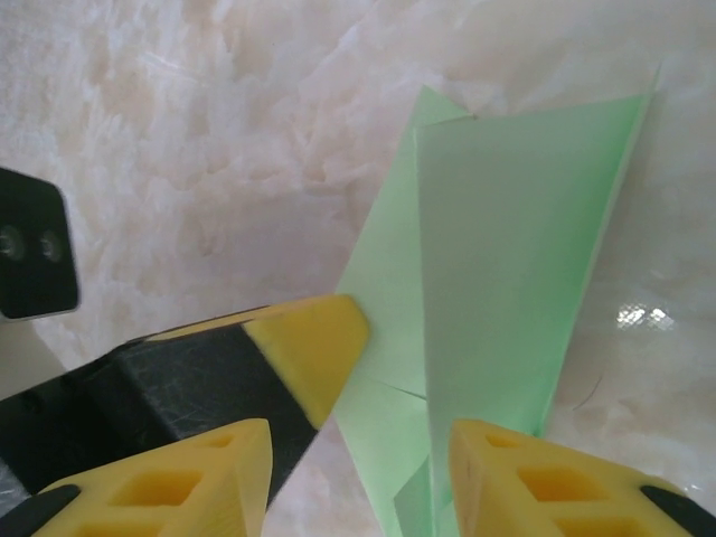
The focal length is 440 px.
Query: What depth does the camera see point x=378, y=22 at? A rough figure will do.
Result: ~7 inches.
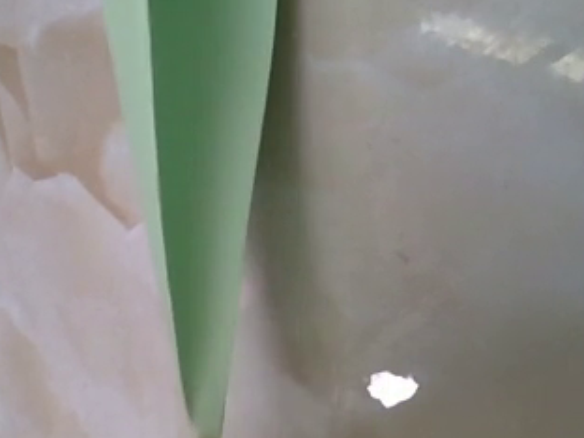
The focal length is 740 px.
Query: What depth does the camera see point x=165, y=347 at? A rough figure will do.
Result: ~4 inches.
